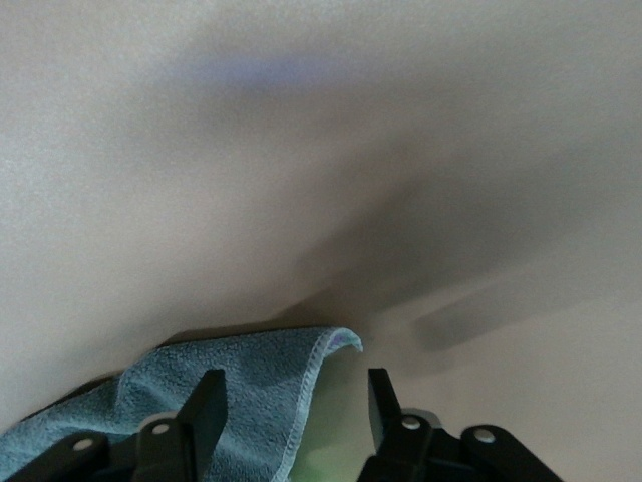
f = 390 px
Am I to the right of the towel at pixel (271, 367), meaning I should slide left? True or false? True
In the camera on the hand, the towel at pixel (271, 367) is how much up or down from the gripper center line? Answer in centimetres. up 0.7
